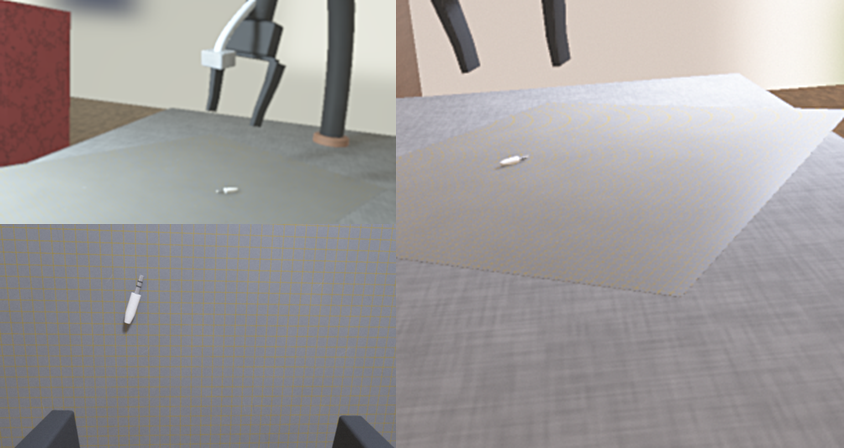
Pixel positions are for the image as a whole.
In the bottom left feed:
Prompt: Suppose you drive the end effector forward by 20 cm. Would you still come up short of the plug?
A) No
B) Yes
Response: A) No

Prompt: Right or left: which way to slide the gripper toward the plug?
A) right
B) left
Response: B) left

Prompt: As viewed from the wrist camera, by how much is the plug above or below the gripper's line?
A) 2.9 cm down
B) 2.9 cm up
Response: B) 2.9 cm up

